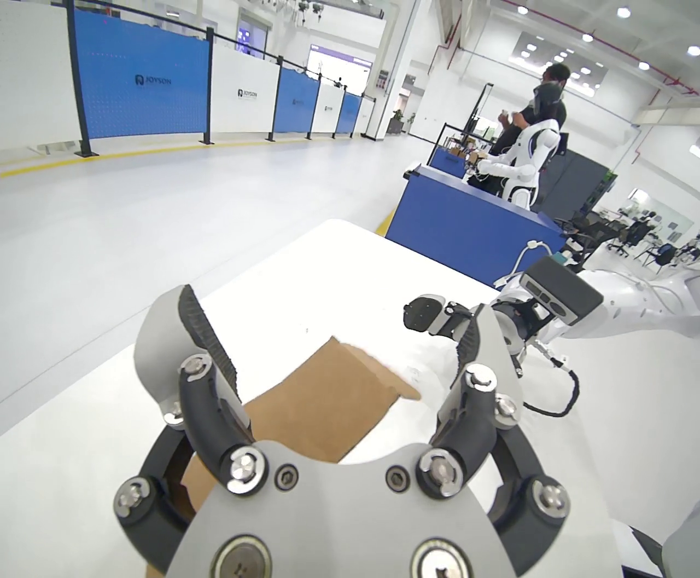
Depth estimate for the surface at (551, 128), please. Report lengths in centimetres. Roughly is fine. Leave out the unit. 177
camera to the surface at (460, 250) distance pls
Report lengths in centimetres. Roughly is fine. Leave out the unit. 106
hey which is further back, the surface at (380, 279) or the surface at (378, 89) surface at (378, 89)
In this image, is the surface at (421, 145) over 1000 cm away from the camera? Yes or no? No.
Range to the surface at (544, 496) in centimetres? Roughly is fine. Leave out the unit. 6
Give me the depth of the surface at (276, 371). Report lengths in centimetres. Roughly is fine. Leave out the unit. 31
